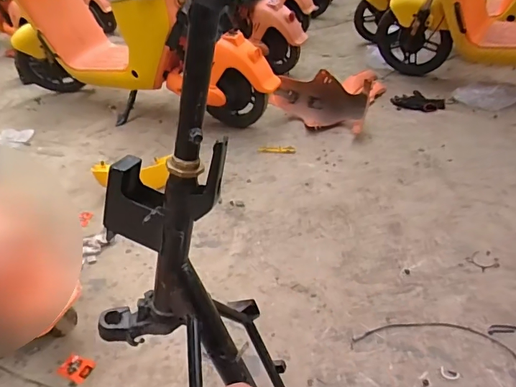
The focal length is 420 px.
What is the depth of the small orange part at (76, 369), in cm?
92.9
